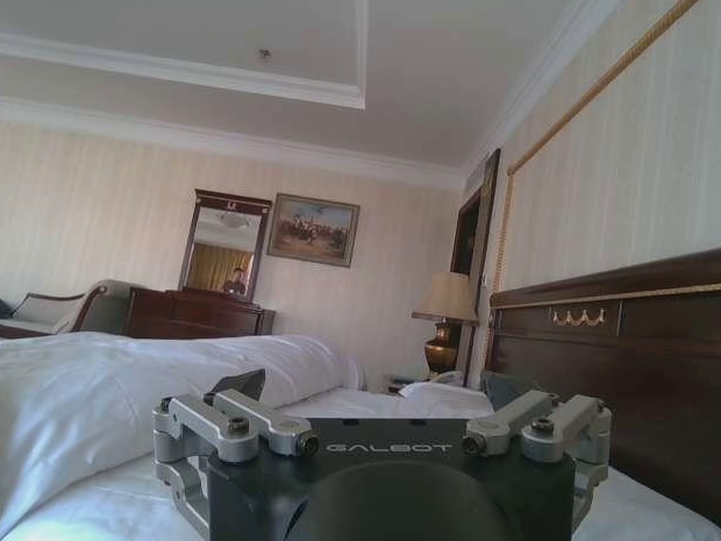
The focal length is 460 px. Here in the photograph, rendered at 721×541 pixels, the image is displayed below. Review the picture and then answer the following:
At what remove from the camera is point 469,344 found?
2.99 meters

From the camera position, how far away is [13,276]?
415.8 cm

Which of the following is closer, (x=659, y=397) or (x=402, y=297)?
(x=659, y=397)

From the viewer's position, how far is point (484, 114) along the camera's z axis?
319.8cm

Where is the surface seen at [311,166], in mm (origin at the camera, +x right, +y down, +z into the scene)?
(-466, -973, 4287)

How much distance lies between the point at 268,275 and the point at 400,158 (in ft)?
5.35

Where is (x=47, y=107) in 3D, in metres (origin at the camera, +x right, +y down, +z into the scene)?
(-3.001, -1.562, 4.281)

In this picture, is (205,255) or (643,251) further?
(205,255)

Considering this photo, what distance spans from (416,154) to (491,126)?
88.4 cm

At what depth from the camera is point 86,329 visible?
3.49 meters

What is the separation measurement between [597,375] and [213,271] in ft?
11.44

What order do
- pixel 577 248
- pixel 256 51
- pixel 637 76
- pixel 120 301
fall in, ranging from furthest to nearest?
1. pixel 120 301
2. pixel 256 51
3. pixel 577 248
4. pixel 637 76

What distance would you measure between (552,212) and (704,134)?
0.88 m

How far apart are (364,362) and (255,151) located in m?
2.21

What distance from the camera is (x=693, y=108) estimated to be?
116.2cm

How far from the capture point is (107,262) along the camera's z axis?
4.18 meters

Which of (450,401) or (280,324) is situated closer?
(450,401)

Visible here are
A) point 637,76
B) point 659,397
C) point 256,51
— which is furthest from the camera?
point 256,51

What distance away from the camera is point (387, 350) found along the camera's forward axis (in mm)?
4094

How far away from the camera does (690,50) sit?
1225mm

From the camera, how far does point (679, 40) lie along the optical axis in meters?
1.28

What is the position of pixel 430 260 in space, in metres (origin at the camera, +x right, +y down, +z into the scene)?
(0.641, -0.095, 4.190)

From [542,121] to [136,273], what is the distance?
3.61 metres
